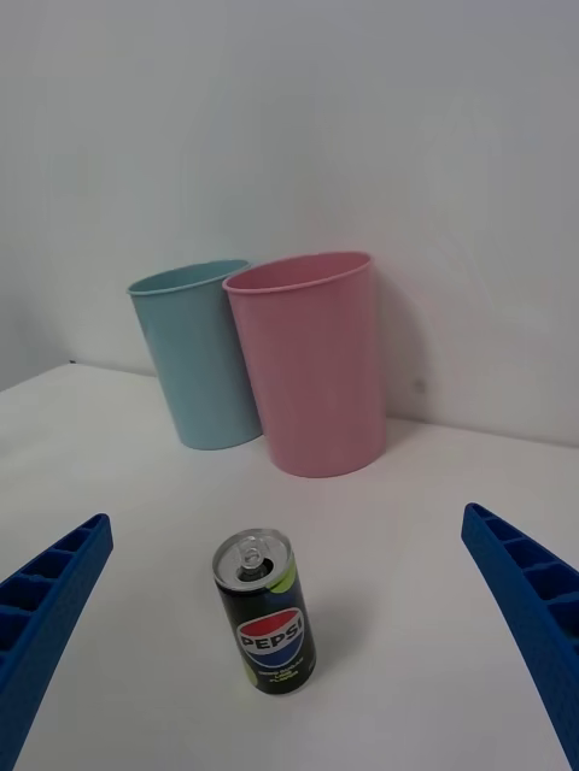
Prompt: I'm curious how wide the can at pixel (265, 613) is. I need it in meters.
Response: 0.050

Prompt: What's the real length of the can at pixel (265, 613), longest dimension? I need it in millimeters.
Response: 112

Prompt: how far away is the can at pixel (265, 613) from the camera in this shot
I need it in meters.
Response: 0.287

